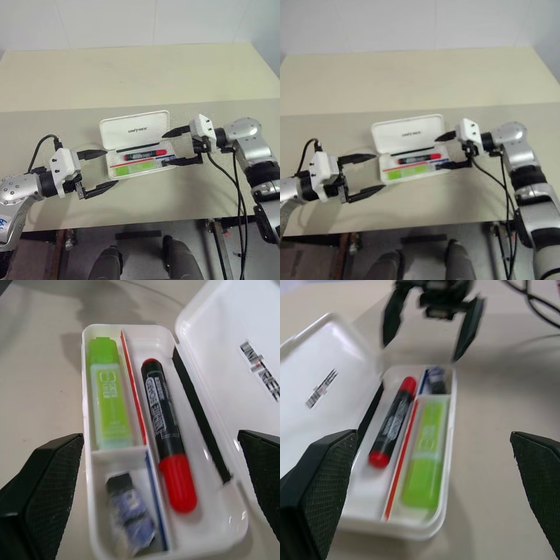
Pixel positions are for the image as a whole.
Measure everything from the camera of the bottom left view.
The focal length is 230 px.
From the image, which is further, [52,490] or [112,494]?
[112,494]

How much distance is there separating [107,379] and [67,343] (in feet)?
0.260

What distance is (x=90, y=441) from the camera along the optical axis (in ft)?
0.505

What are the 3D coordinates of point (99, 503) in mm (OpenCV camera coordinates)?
(-24, 51, 140)

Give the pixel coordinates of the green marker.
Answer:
(108, 405)

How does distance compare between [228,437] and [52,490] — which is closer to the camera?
[52,490]

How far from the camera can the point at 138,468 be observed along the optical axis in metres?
0.159

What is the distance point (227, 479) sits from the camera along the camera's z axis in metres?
0.151

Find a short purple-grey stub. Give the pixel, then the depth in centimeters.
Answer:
[129, 510], 12.8 centimeters

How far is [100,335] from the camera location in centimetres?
21.2

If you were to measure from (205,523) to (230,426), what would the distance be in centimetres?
6.7

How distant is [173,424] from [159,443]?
1.7 centimetres

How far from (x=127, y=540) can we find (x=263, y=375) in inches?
5.07

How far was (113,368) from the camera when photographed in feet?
0.605

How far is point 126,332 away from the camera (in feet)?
0.713

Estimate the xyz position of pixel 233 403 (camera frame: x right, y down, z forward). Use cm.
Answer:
(6.6, -1.1, 16.1)

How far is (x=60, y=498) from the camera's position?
0.246 ft

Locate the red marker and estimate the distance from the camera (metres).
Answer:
[165, 434], 0.160 metres

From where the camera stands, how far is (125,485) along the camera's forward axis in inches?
5.38

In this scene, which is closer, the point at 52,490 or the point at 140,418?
the point at 52,490
